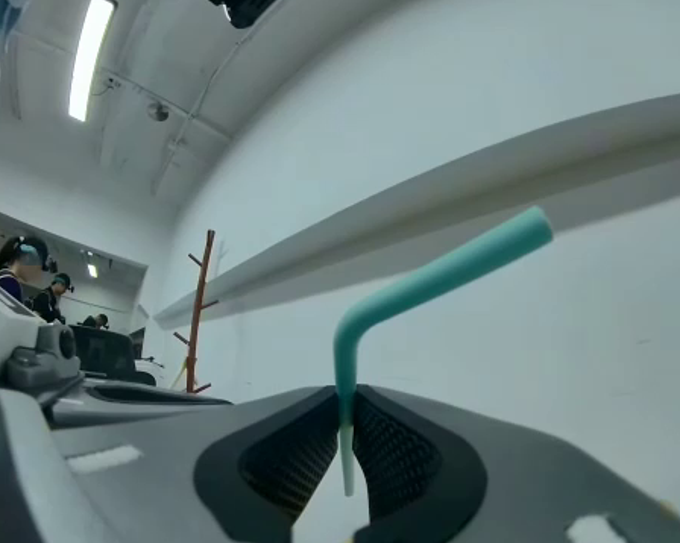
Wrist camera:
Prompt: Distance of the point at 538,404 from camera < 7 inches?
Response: Nope

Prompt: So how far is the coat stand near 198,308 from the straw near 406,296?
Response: 43.6 inches

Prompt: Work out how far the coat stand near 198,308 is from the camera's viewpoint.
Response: 37.2 inches

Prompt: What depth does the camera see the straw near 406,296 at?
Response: 2.9 inches

